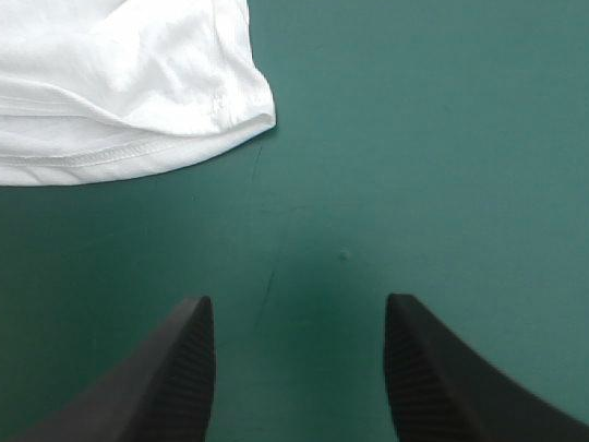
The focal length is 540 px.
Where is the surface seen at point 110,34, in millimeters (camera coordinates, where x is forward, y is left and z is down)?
(264, 91, -93)

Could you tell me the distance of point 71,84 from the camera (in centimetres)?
26.0

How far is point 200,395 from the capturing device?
109 millimetres

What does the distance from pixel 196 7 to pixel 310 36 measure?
0.059 m

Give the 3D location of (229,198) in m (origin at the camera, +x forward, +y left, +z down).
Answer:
(0.267, 0.032, -0.011)

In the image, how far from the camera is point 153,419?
79 mm

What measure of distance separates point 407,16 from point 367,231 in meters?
0.112

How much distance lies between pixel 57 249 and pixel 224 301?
0.285ft

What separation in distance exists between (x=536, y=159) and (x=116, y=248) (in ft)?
0.688

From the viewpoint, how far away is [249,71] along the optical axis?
26.3cm

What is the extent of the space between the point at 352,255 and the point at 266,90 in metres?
0.092

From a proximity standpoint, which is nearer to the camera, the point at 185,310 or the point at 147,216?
the point at 185,310

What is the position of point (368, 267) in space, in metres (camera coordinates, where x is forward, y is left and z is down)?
(0.262, -0.035, 0.023)

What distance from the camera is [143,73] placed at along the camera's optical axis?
263mm

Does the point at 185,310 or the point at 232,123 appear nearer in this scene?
the point at 185,310

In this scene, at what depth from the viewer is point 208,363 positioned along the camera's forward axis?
11.7cm

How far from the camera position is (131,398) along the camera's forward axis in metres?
0.080

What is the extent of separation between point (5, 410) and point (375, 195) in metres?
0.204

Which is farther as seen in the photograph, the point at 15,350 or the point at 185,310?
the point at 15,350

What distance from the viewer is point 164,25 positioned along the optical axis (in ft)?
0.860

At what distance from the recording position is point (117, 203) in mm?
269
